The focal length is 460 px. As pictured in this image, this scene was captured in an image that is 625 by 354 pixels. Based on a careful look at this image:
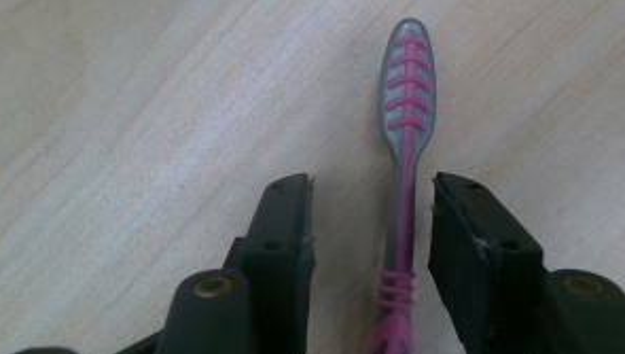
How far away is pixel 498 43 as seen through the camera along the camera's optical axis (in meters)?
0.122

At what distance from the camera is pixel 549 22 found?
12.2 centimetres

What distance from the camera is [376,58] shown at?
12.1 cm

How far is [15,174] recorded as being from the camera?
0.117m

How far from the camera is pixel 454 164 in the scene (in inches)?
4.75

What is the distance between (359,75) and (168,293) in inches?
2.94

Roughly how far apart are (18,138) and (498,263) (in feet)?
0.379

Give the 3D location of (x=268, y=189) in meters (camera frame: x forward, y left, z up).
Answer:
(0.093, 0.009, -0.003)

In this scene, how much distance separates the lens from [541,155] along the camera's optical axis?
4.78 inches

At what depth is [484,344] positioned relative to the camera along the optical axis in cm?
7.3

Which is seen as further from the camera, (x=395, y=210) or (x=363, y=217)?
(x=363, y=217)

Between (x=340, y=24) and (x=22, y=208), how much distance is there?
0.093m

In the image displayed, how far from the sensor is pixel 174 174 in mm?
118

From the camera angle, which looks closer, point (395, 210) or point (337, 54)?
point (395, 210)

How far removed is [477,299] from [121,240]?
87mm

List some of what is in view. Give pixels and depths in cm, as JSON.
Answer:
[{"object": "pink toothbrush", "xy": [403, 236], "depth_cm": 9.2}]

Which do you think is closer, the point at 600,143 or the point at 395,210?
the point at 395,210

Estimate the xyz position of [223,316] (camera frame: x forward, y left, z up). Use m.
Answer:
(0.063, 0.012, -0.019)
